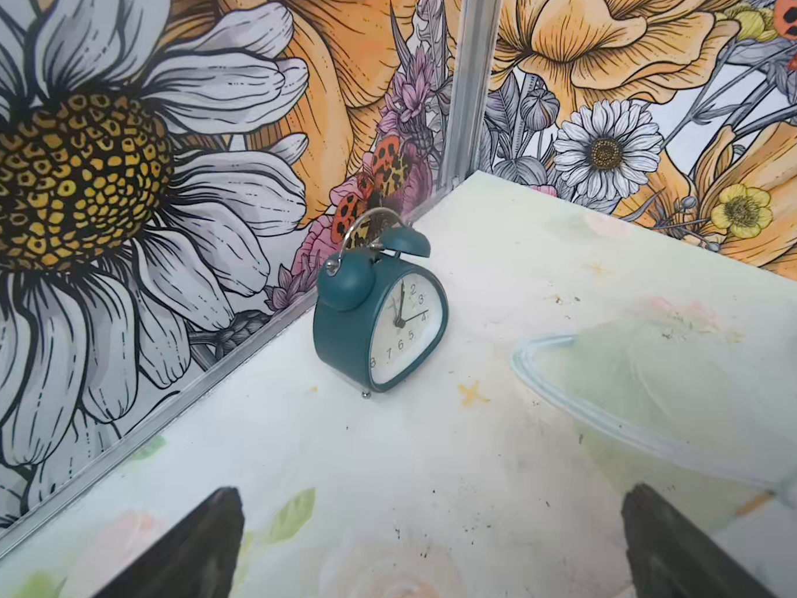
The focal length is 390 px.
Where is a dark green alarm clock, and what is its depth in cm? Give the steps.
Pixel: (380, 317)
Endpoints: (327, 363), (429, 243)
Span in the image = sqrt((429 - 327)^2 + (363 - 243)^2) = 157 px
Real span: about 9.4 cm
Depth = focal length * real span / span in the image = 390 * 9.4 / 157 = 23.4 cm
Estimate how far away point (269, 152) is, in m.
0.28
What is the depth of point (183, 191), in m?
0.24
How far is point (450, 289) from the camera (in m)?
0.37
